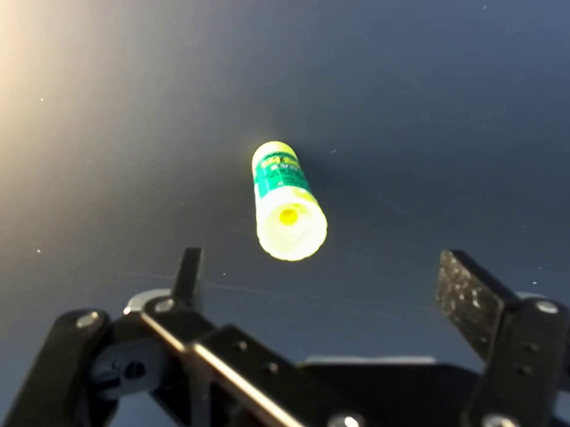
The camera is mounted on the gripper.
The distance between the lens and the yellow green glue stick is twenty centimetres.
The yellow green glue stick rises eleven centimetres from the tabletop.
